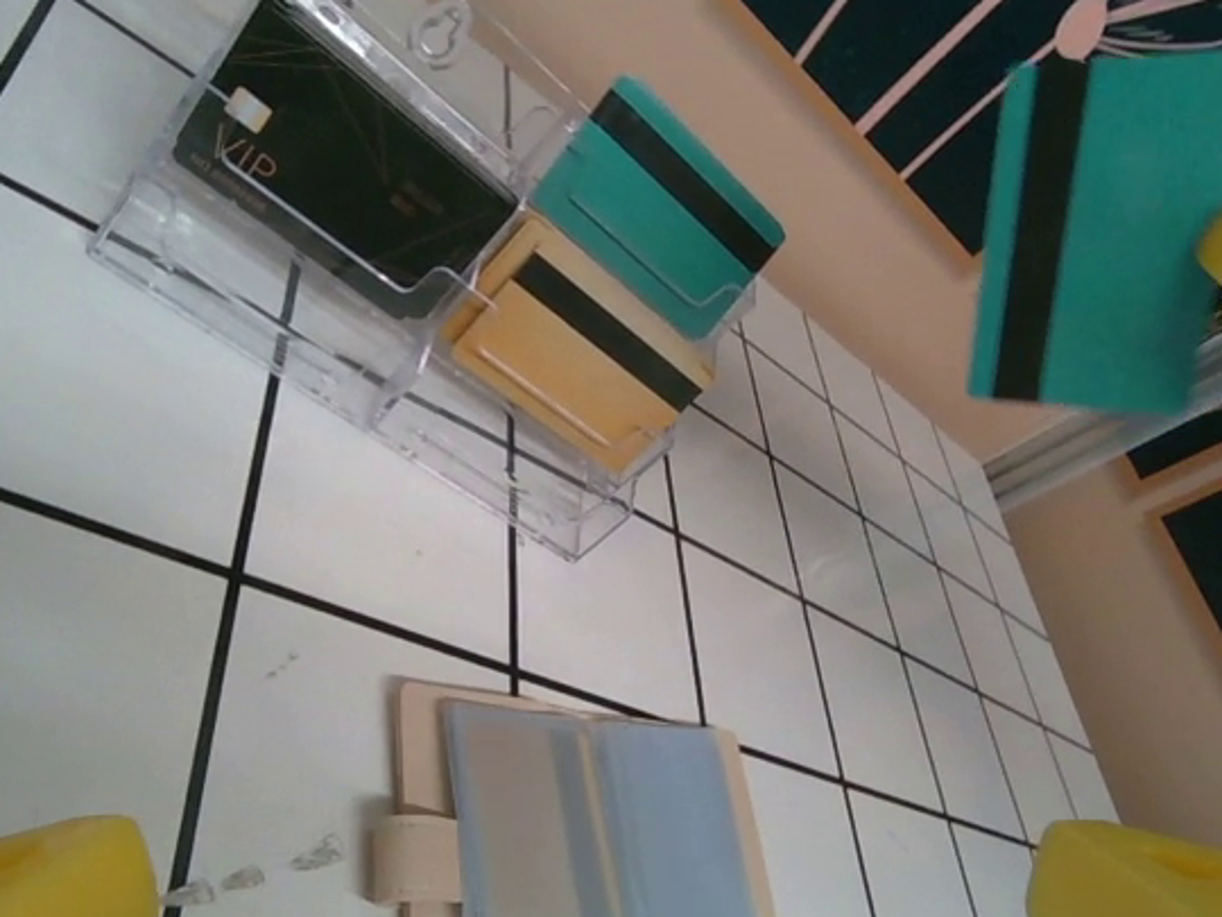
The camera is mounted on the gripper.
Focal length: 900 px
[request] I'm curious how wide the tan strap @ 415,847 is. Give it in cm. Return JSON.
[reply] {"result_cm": 2.2}
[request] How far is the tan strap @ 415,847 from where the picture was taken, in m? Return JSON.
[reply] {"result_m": 0.233}
